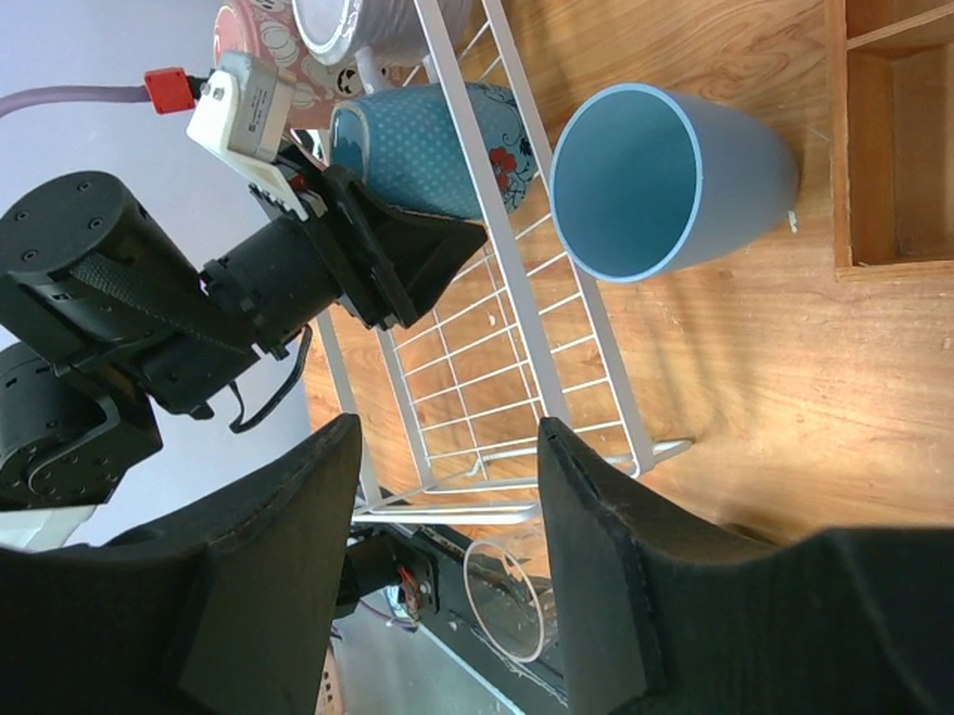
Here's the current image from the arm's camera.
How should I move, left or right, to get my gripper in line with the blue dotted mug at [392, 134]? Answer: Left.
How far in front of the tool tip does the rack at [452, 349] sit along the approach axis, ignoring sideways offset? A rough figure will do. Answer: About 275 millimetres.
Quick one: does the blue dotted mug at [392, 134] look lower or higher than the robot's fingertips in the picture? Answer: Higher.
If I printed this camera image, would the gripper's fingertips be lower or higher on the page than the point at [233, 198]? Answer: Lower.
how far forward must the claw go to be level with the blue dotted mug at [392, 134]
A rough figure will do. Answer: About 212 millimetres.
